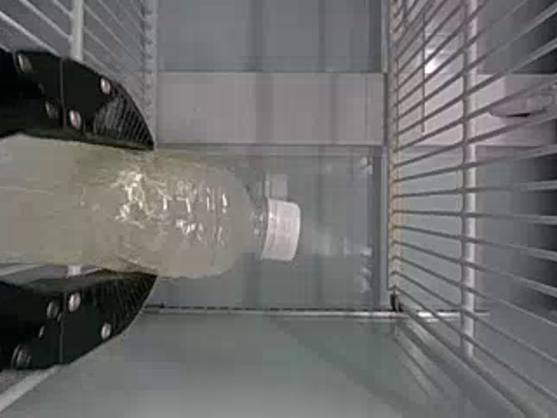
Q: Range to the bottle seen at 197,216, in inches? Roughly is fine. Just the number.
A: 7
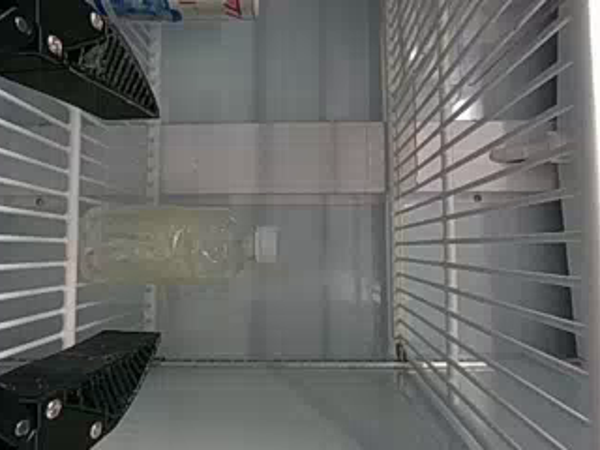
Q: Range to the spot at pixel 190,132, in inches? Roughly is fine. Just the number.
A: 19
